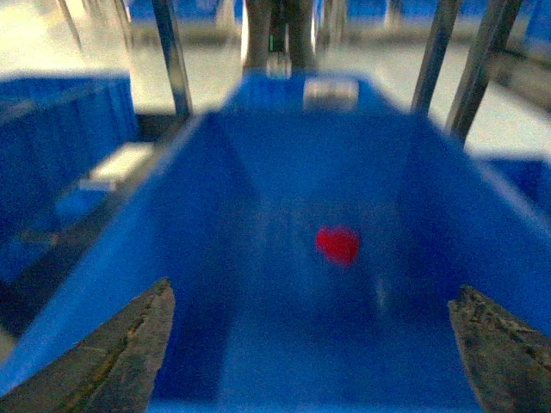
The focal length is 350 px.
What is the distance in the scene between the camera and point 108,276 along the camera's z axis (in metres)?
0.242

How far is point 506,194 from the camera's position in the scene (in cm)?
32.1

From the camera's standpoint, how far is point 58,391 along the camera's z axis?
2.37 inches

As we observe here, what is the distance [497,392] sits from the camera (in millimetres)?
82

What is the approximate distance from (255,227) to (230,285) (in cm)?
12.9

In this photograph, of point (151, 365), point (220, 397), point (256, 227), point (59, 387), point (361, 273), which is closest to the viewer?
point (59, 387)

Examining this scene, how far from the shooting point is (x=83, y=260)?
24.1cm

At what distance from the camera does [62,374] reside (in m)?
0.064

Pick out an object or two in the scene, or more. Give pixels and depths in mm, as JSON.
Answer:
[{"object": "red block", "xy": [337, 243], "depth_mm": 484}]

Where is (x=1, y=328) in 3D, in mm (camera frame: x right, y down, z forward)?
(-289, 118, 353)

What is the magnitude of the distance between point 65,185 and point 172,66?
41.0cm

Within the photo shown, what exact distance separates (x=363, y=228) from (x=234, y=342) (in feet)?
0.933

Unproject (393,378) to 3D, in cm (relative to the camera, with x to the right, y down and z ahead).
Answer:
(11.3, 16.6, 34.6)

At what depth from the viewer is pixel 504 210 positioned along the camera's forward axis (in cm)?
31.6

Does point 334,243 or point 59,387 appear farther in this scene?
point 334,243

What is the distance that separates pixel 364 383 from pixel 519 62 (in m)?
0.768

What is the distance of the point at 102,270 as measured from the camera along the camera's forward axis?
23.5 centimetres

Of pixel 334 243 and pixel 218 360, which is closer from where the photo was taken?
pixel 218 360
